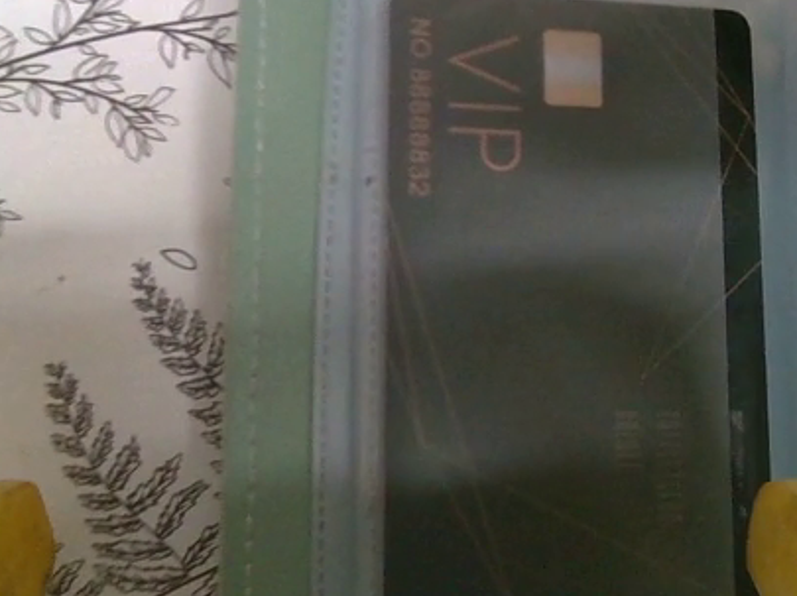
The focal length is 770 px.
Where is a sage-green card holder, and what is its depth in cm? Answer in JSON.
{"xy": [550, 294], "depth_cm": 10.4}
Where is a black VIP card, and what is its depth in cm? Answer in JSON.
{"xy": [575, 358], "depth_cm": 10.3}
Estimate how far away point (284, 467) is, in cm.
10.0
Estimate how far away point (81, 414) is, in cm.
10.6
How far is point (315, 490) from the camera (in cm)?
9.9
